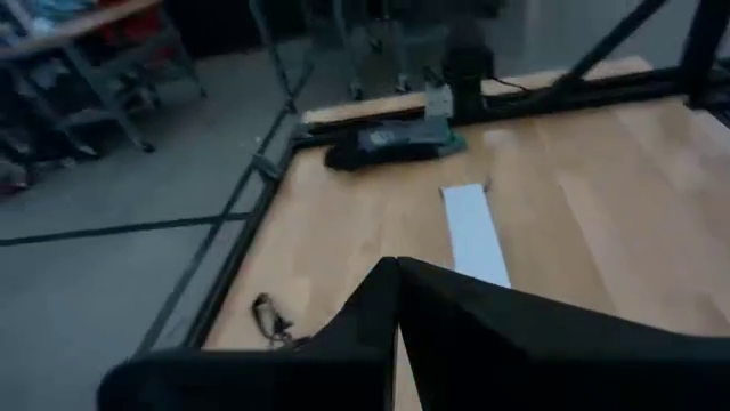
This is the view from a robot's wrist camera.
* **point [538, 89] depth:** 69 centimetres
* **point [254, 61] z-depth:** 443 centimetres
* **camera depth of point [630, 83]:** 66 centimetres
